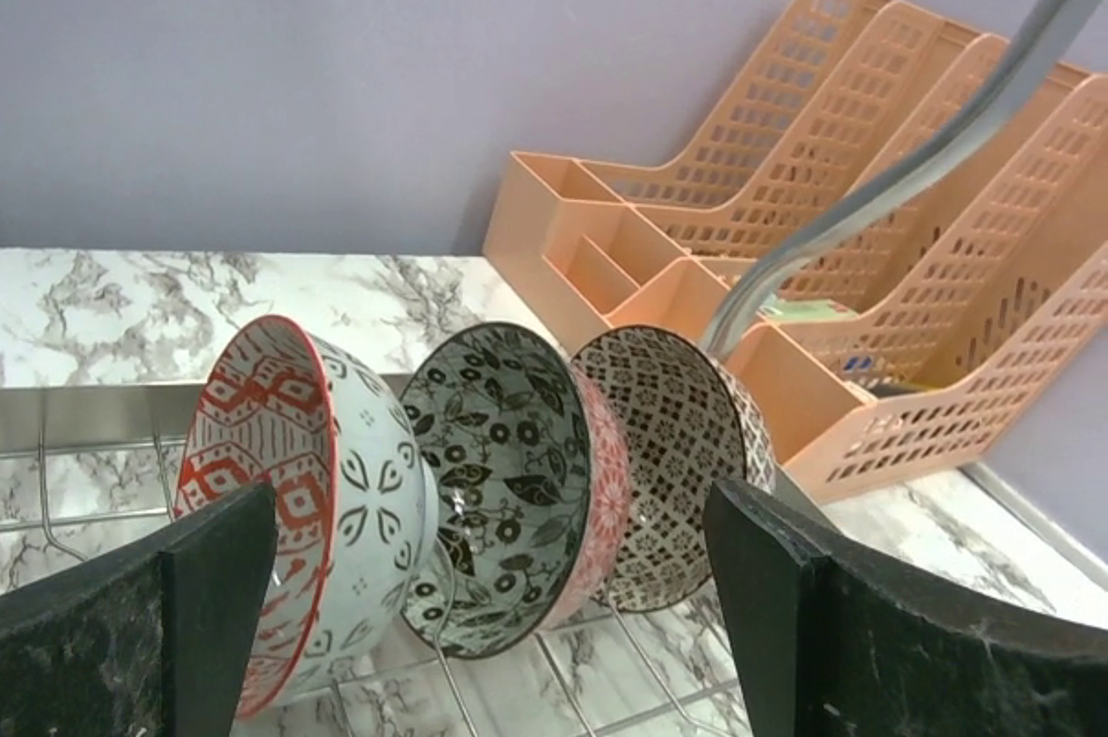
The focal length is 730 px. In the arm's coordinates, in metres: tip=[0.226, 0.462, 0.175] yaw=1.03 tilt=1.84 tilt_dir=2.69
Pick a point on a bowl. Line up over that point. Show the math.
Bowl: at (694, 428)
Where the gripper would land: below the image
Error right in the image ≈ 0.087 m
Error up in the image ≈ 0.107 m
Image right, in the arm's axes = (cos(yaw), sin(yaw)) = (cos(1.03), sin(1.03)) = (0.515, 0.857)
Image up, in the arm's axes = (-sin(yaw), cos(yaw)) = (-0.857, 0.515)
Move = error right × image right + error up × image up = 0.087 × (0.515, 0.857) + 0.107 × (-0.857, 0.515) = (-0.047, 0.130) m
Goal = tip + move = (0.226, 0.462) + (-0.047, 0.130) = (0.179, 0.592) m
Distance to move = √((-0.047)² + 0.130²) = 0.138 m
Lined up before moving (within 0.02 m)? 0.138 ≥ 0.02, so no
